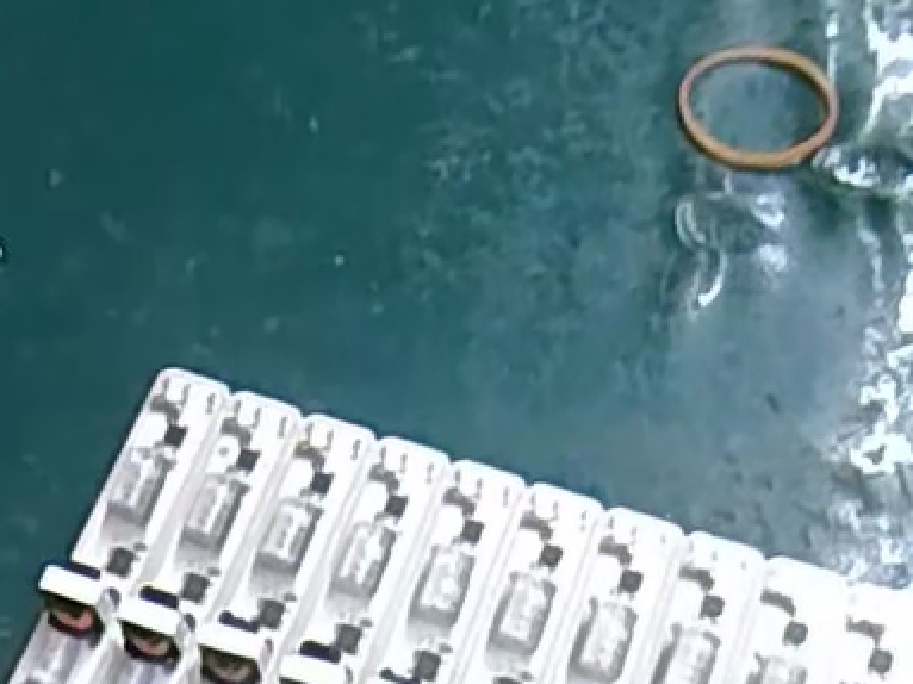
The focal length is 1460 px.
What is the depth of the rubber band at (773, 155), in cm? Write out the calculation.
Endpoints: (675, 107), (839, 107)
Real size ≈ 3.4 cm
Size in pixels = 839 − 675 = 164 px
Distance from the camera = focal length × real size / size in pixels = 1460 × 3.4 / 164 = 30.3 cm
